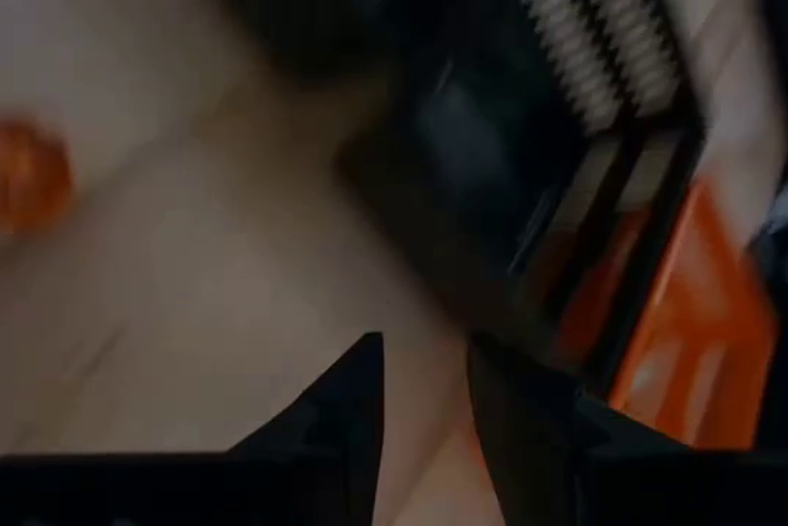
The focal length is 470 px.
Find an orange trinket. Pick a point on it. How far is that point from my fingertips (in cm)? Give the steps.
Where the fingertips would meet: at (433, 350), depth ~ 11.0 cm
Orange trinket: at (0, 167), depth ~ 9.7 cm
Ahead = object depth - fingertip depth = 9.7 - 11.0 = -1.3 cm
Right of the fingertips ~ -9.1 cm
Down from the fingertips ~ -4.0 cm
Total distance = sqrt(ahead**2 + right**2 + down**2) = sqrt((-1.3)**2 + (-9.1)**2 + (-4.0)**2) = 10.0 cm
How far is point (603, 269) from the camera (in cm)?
17.6
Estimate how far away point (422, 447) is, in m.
0.174
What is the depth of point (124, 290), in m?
0.116
